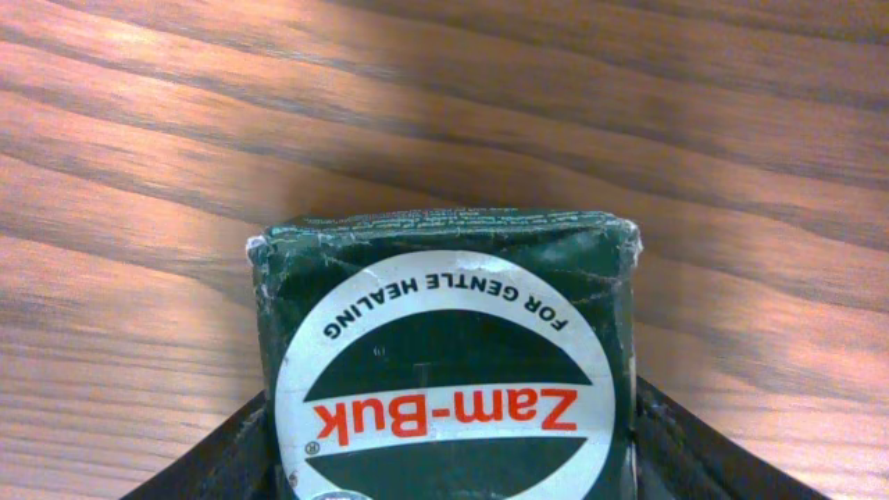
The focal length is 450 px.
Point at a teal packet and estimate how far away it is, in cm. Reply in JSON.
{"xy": [449, 367], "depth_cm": 7.1}
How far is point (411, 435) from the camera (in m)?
0.07
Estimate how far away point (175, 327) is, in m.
0.10
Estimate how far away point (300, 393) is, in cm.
7.1
